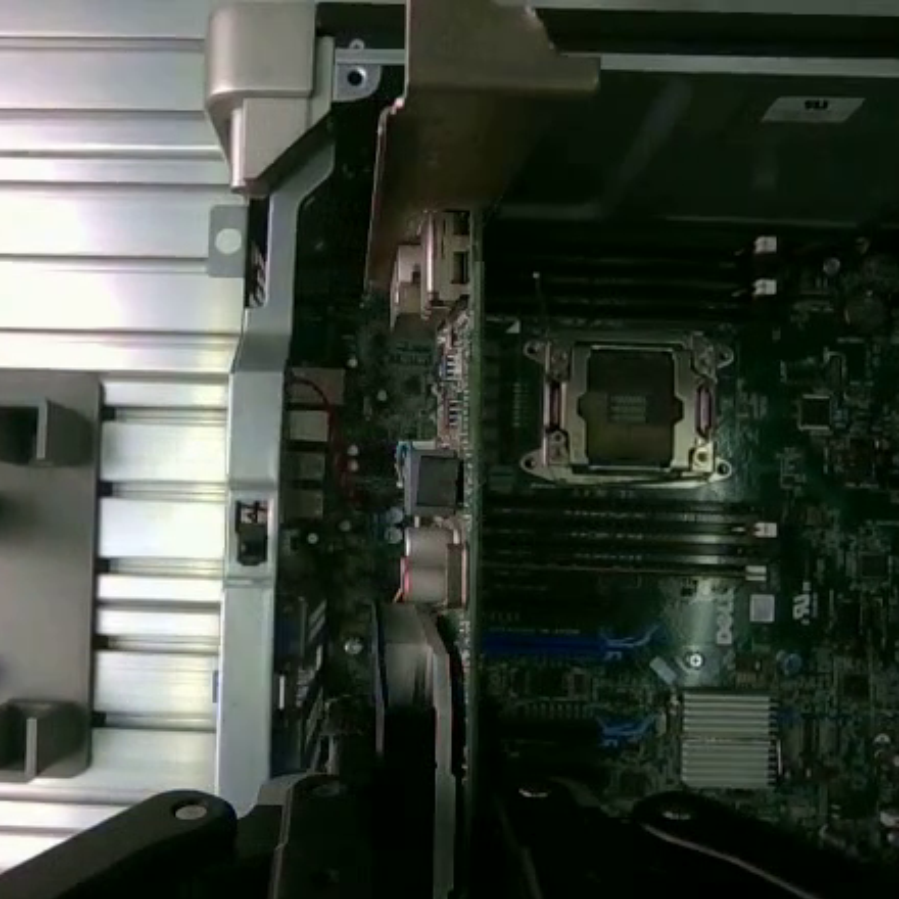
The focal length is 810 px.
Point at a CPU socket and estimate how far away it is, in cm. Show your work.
Location: (628, 393)
Endpoints: (545, 405), (715, 408)
Apparent size = sqrt((715 - 545)^2 + (408 - 405)^2) = 170 px
True size ≈ 8.2 cm
Depth = focal length * true size / apparent size = 810 * 8.2 / 170 = 39.1 cm
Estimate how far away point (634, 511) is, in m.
0.39
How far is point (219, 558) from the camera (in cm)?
41.4
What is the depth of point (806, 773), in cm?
38.3
